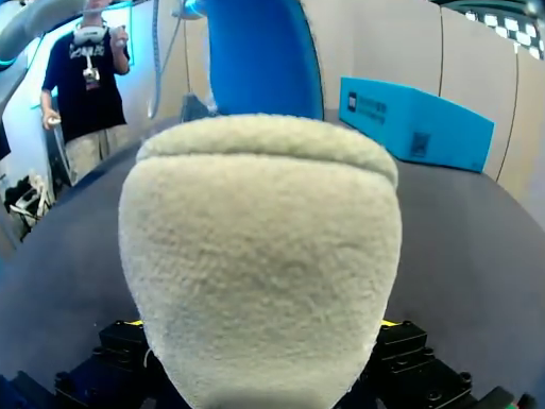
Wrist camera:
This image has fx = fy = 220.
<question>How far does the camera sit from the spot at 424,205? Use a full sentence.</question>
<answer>The camera is separated from the spot at 424,205 by 0.240 meters.</answer>
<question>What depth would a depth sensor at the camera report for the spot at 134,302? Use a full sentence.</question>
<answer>The spot at 134,302 lies at roughly 0.129 meters from the camera.</answer>
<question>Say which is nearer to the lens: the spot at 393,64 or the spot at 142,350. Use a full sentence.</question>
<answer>Of the spot at 393,64 and the spot at 142,350, the camera is closer to the spot at 142,350.</answer>
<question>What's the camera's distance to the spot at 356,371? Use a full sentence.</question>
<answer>Looking through the camera, the spot at 356,371 is about 0.053 meters away.</answer>
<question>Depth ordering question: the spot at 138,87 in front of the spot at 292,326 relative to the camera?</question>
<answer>No.</answer>
